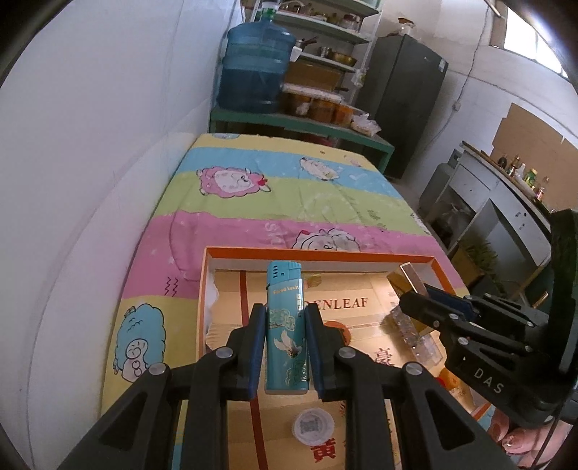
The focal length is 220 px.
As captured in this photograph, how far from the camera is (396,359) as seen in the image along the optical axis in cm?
18.1

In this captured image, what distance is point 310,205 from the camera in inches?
13.36

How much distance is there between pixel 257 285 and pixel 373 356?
0.432ft

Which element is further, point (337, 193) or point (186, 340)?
point (337, 193)

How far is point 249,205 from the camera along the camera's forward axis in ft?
1.01

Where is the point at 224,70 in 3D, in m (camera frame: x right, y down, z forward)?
(-0.229, -0.685, 0.602)

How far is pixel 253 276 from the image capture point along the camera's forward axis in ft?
0.72

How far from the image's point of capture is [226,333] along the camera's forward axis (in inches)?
6.64

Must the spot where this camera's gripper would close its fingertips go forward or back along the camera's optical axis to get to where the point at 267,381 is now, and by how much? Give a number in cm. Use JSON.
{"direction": "back", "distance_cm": 3.5}

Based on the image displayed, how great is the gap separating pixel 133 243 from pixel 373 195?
0.44m

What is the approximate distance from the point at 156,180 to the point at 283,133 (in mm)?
888

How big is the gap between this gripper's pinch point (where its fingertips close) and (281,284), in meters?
0.02

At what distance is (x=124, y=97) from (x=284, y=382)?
26.6 centimetres

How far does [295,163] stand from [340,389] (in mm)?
454

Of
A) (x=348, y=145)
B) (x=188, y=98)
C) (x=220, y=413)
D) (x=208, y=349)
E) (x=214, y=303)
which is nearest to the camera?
(x=220, y=413)

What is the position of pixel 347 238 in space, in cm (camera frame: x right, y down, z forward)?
(8.4, -1.8, 29.3)

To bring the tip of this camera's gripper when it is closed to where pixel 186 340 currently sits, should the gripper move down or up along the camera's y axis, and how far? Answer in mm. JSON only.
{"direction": "down", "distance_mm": 38}

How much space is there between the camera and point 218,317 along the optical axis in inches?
7.08

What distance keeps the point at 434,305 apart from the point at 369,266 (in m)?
0.13

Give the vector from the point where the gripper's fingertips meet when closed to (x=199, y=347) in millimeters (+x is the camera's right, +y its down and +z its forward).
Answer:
(-59, 31, 5)

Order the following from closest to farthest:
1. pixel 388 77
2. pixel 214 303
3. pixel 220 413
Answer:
1. pixel 220 413
2. pixel 214 303
3. pixel 388 77

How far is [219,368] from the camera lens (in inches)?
2.59

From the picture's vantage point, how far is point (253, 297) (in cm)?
20.4

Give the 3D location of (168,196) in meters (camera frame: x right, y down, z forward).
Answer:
(-0.175, -0.084, 0.291)

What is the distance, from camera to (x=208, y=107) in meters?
0.59

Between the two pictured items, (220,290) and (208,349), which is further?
(220,290)

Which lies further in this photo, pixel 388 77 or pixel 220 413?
pixel 388 77
